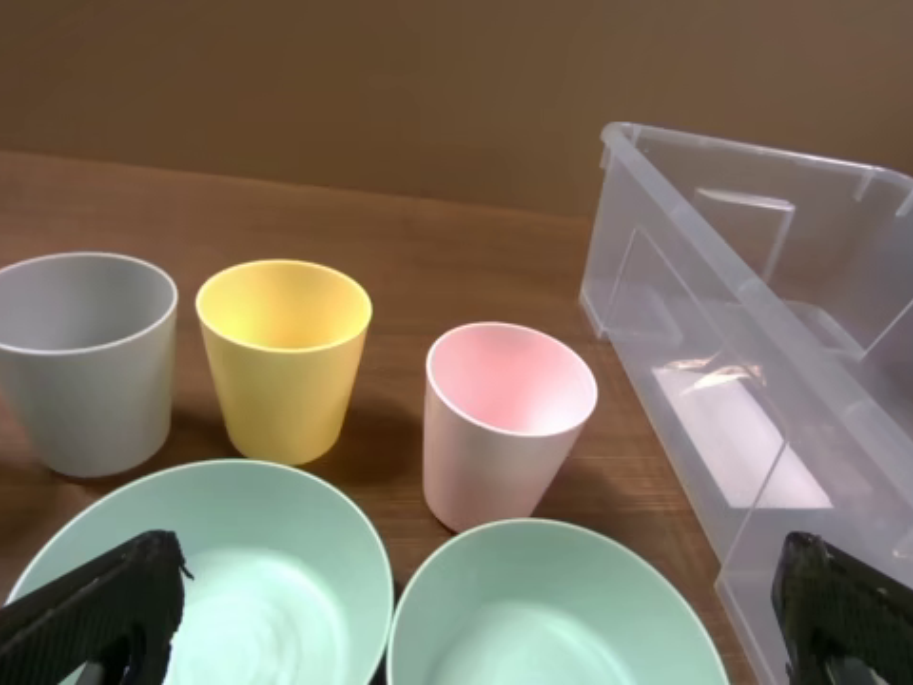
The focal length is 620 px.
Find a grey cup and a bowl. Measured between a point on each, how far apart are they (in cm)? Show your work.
Grey cup: pixel (69, 316), depth: about 28.7 cm
Bowl: pixel (539, 606), depth: about 26.3 cm
Difference across the image: about 25.1 cm
Depth difference = 28.7 - 26.3 = 2.4 cm
Distance = sqrt(difference across the image^2 + depth difference^2) = sqrt(25.1^2 + 2.4^2) = 25.2 cm
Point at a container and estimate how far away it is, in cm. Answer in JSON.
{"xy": [788, 276], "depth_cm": 55.0}
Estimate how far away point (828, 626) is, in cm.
8.2
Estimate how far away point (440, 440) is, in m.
0.263
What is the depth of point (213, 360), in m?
0.269
